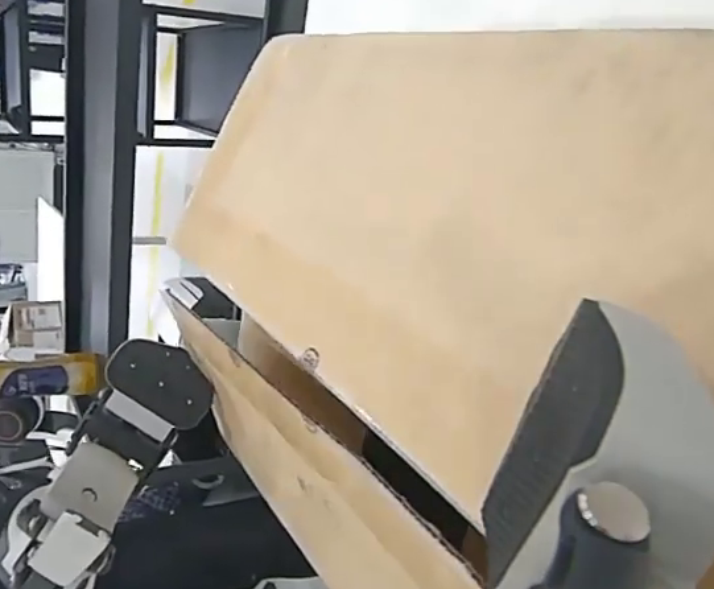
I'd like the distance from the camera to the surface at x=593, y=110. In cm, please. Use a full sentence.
From the lens, the surface at x=593, y=110 is about 16.9 cm away.

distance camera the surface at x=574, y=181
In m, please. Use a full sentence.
From where the picture was taken, the surface at x=574, y=181 is about 0.169 m away.

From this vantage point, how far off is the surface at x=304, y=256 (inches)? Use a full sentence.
From the lens, the surface at x=304, y=256 is about 9.9 in away.

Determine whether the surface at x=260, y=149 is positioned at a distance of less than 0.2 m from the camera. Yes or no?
No

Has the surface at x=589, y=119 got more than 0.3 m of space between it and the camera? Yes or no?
No

